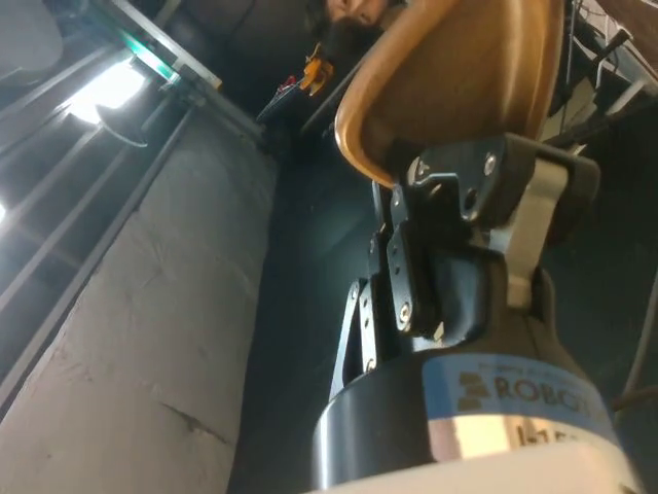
the spot at (263,375) depth (from camera) = 2.69 metres
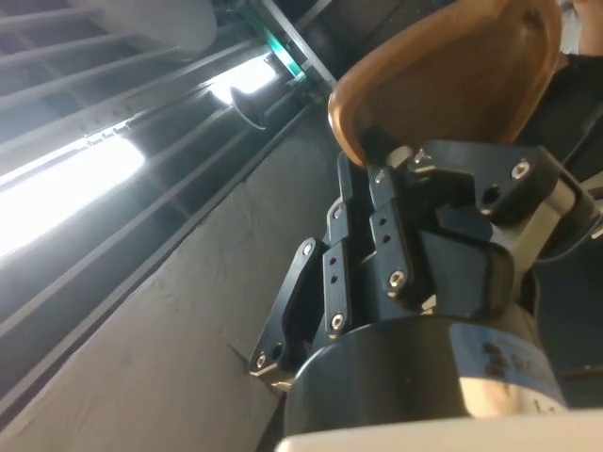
the spot at (48,333) depth (from camera) = 1.92 metres
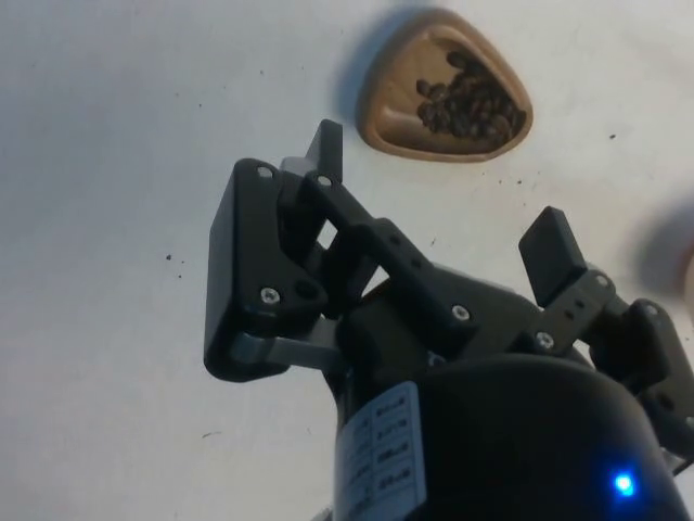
the spot at (58,455) depth (from camera) = 0.53 metres
